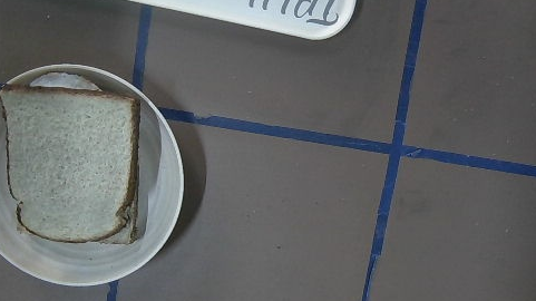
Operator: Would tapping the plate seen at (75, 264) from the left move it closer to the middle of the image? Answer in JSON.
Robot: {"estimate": "yes"}
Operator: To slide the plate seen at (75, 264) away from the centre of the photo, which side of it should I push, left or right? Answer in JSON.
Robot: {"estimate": "right"}
